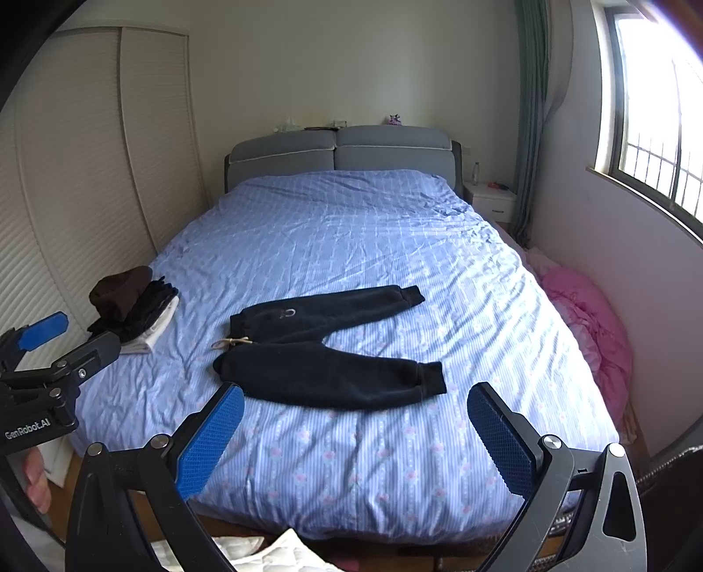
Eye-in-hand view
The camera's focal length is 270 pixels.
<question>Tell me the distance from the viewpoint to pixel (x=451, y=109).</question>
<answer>68 in.</answer>
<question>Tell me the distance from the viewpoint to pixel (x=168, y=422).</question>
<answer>19 in.</answer>
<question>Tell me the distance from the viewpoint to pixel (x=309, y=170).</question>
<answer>72 in.</answer>
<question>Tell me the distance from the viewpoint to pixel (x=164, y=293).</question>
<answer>28 in.</answer>
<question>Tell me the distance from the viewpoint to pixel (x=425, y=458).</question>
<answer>17 in.</answer>
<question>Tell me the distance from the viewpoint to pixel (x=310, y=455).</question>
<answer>17 in.</answer>
